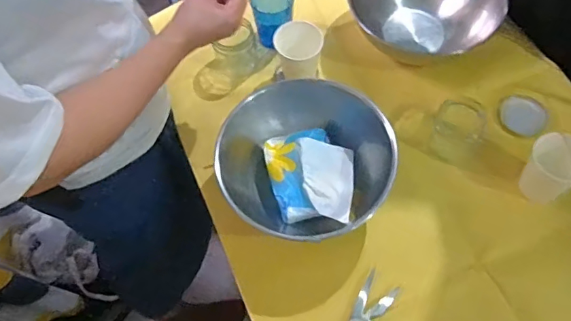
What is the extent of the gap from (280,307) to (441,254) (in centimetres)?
22.6

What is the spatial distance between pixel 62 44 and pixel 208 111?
305 millimetres

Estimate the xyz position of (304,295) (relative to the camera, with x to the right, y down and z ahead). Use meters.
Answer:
(0.026, 0.182, 0.663)

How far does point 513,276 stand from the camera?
25.87 inches

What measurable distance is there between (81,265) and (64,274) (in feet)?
0.14

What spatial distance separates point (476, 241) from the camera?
64.6 cm

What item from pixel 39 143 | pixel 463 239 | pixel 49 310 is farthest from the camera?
pixel 49 310

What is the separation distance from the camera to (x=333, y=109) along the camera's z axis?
29.34 inches

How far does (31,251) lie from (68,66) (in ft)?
2.73

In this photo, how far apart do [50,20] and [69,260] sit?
876 mm

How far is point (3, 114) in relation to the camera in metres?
0.44

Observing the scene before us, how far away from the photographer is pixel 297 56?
0.74m

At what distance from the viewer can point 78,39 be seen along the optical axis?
1.750ft

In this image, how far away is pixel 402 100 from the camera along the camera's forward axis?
0.75m

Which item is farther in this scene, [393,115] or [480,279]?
[393,115]

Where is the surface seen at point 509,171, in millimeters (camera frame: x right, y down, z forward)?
(325, 16, 714)

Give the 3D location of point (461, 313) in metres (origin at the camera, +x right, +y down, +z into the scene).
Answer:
(0.230, 0.199, 0.642)

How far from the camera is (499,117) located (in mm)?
730

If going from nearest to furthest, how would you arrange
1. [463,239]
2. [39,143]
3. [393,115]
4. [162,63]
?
[39,143], [162,63], [463,239], [393,115]

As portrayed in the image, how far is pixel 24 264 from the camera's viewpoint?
120.1 centimetres

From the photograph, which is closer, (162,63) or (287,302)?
(162,63)

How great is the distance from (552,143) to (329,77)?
0.36 meters

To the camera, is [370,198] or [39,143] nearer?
[39,143]
